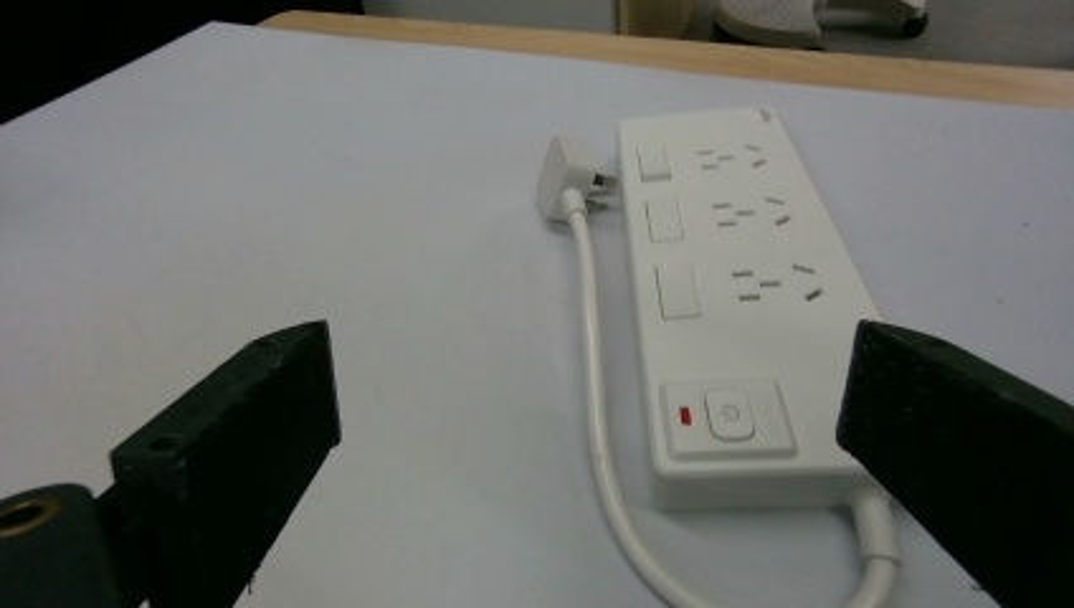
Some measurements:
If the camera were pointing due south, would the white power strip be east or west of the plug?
West.
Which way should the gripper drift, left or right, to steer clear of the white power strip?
Left.
